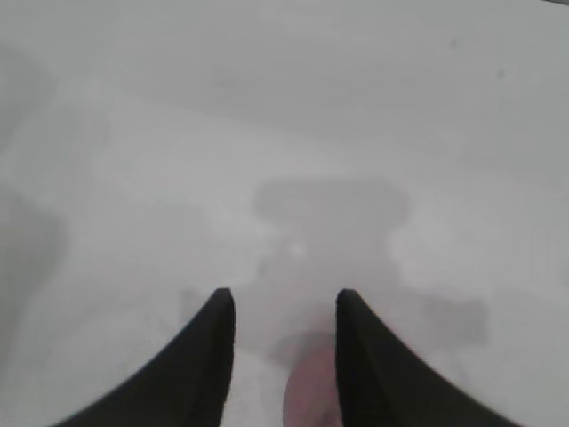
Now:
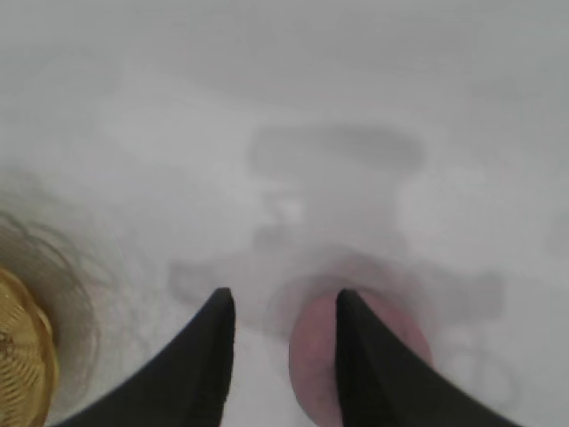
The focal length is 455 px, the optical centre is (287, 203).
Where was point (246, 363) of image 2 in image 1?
[248, 409]
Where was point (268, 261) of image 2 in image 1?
[266, 311]
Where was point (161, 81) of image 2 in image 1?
[169, 153]
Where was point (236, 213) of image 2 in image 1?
[236, 268]
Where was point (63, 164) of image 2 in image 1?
[80, 227]
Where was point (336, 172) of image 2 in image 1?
[325, 228]
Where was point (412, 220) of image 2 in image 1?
[394, 270]
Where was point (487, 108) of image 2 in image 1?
[453, 171]
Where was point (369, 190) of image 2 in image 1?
[355, 244]
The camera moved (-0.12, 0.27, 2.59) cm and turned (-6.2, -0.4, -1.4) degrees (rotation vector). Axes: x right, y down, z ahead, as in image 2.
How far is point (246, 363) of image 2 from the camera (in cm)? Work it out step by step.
In image 1: (248, 409)
Lens distortion: small
With the camera's turn undone = (248, 409) rotated by (6.2, 0.4, 1.4) degrees = (249, 351)
Shift in y = 351 − 363 = -12 px
Pixels from centre = 351 − 203 = 148 px
Depth = (focal length × move down − pixels from centre × move ahead) / shift = (455 × 0.27 − 148 × 2.59) / (-12) = (122.85 − 383.32) / (-12) = -260.47 / (-12) = 21.7 cm
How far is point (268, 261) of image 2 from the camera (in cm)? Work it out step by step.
In image 1: (266, 311)
Lens distortion: small
With the camera's turn undone = (266, 311) rotated by (6.2, 0.4, 1.4) degrees = (268, 260)
Shift in y = 260 − 261 = -1 px, too small to triangulate
Depth ≈ 21.3 cm
